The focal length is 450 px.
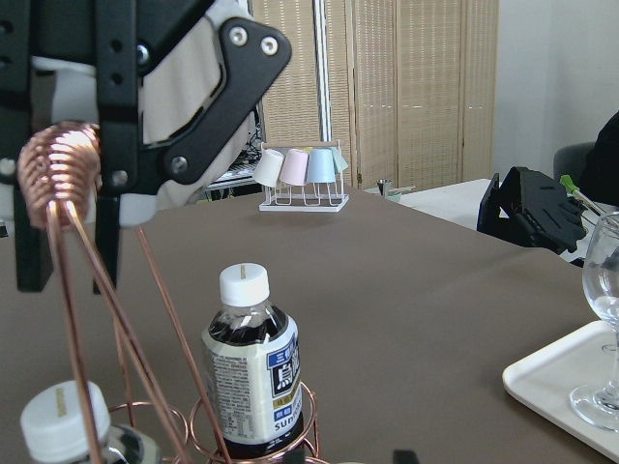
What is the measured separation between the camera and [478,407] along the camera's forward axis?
0.46m

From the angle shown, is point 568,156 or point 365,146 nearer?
point 568,156

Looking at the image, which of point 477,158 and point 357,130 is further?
point 477,158

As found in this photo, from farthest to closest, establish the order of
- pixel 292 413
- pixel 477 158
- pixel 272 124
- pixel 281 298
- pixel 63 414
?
pixel 477 158 > pixel 272 124 > pixel 281 298 > pixel 292 413 > pixel 63 414

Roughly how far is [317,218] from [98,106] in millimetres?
991

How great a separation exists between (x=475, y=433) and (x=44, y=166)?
1.431ft

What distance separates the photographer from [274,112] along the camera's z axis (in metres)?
1.93

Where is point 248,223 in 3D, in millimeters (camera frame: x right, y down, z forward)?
(-158, -17, 1128)

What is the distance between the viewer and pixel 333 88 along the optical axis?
189.1cm

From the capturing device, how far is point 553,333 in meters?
0.57

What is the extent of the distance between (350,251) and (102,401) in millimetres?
724

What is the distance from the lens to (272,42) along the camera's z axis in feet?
0.46

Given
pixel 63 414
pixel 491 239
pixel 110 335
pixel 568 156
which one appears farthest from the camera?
pixel 568 156

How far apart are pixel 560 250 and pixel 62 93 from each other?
97.0 centimetres

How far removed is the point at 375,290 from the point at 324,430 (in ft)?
1.03

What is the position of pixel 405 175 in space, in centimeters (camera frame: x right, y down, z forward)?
(50.4, -29.3, 237.3)

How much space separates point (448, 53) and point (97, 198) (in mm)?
2434

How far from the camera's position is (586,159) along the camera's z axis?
1535mm

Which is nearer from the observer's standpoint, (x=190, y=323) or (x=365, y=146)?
(x=190, y=323)

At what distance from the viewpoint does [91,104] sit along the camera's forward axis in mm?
135

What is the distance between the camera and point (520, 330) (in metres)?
0.59

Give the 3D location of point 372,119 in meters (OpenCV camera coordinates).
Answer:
(0.287, -0.514, 2.064)

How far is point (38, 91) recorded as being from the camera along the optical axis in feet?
0.42
